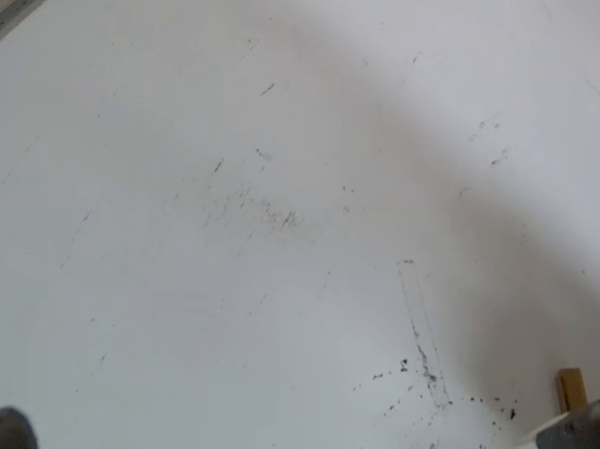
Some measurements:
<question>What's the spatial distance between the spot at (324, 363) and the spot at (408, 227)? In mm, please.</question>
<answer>103 mm.</answer>
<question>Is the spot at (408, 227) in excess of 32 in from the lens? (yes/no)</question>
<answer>No.</answer>
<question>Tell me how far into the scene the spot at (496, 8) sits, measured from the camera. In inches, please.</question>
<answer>18.4 in.</answer>
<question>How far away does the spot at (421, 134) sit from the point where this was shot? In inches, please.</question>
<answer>16.2 in.</answer>
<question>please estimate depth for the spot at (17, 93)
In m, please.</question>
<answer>0.329 m.</answer>
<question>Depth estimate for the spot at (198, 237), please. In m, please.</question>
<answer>0.344 m.</answer>
